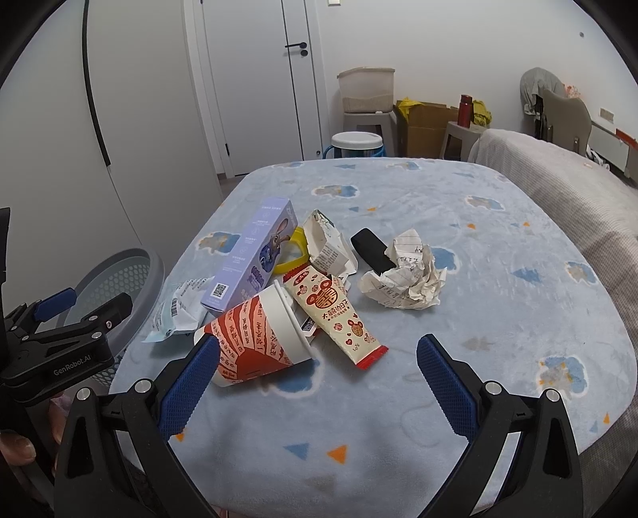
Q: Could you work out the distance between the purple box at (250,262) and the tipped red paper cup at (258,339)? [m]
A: 0.091 metres
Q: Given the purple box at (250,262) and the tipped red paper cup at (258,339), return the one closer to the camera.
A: The tipped red paper cup
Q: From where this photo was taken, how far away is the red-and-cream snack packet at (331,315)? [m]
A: 0.200 metres
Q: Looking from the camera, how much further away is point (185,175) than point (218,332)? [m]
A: 0.594 metres
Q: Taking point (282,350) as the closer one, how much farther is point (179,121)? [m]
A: 0.501 metres
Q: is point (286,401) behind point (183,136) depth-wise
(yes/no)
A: No
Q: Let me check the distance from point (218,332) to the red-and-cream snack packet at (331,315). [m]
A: 0.091 metres
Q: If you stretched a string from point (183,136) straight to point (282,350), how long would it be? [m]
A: 0.901 metres
